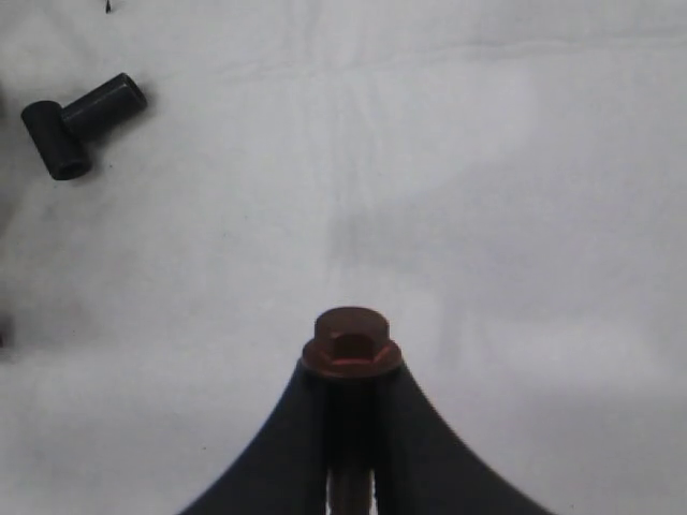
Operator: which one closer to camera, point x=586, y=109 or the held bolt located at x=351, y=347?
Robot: held bolt located at x=351, y=347
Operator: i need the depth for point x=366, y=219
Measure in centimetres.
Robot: 24.0
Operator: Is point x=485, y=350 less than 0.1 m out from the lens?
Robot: No
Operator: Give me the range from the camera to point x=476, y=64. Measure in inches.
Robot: 9.6
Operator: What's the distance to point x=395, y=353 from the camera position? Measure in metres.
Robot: 0.102
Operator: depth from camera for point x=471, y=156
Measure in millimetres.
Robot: 240
